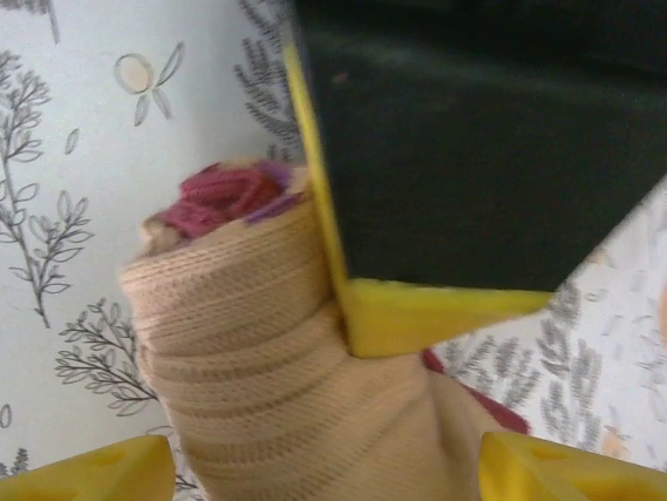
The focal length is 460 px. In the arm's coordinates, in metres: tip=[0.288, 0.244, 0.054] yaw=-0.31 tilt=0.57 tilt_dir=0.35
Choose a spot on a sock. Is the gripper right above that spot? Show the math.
Sock: pixel (329, 457)
Spot straight below the gripper: (326, 455)
Offset right in the image ≈ -0.003 m
Offset up in the image ≈ 0.003 m
Image right, in the arm's axes = (cos(yaw), sin(yaw)) = (cos(-0.31), sin(-0.31)) = (0.952, -0.305)
Image up, in the arm's axes = (-sin(yaw), cos(yaw)) = (0.305, 0.952)
Move = offset right × image right + offset up × image up = -0.003 × (0.952, -0.305) + 0.003 × (0.305, 0.952) = (-0.002, 0.004) m
Goal = tip + move = (0.288, 0.244) + (-0.002, 0.004) = (0.286, 0.248) m
Distance to move = √((-0.002)² + 0.004²) = 0.004 m
Lined up (within 0.02 m)? 0.004 < 0.02, so yes
